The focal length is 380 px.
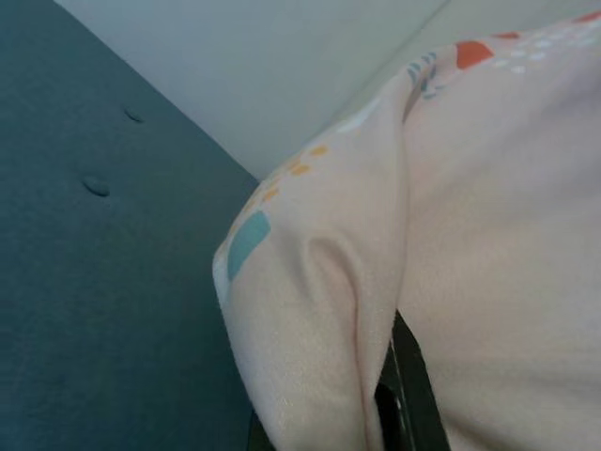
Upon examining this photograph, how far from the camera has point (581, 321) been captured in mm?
97

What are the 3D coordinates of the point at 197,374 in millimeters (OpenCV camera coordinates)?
(-78, 109, 280)

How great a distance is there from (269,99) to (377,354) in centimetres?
72.3

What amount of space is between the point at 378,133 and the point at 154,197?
0.364 metres

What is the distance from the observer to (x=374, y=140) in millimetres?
121

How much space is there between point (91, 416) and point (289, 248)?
7.31 inches

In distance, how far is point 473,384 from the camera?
0.282 ft

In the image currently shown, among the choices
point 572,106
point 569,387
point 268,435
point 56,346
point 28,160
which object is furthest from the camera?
point 28,160

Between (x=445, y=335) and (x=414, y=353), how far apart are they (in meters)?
0.026

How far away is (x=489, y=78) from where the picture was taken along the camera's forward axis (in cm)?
16.2

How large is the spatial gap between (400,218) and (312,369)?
4.8 centimetres

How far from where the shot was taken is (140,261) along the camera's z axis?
1.072ft

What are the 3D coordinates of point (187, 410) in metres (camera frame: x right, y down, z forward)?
(-0.076, 0.120, 0.249)

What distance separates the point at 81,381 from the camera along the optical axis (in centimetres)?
20.8

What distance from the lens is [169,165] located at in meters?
0.528

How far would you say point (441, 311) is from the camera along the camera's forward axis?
100 millimetres

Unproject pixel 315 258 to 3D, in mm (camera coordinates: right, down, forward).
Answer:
(2, 7, 78)

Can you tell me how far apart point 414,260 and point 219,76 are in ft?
2.224

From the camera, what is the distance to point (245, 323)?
0.074 metres

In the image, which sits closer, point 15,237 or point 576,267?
point 576,267

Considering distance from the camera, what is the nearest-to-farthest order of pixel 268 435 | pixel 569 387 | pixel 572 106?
pixel 268 435, pixel 569 387, pixel 572 106

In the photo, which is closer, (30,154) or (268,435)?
(268,435)
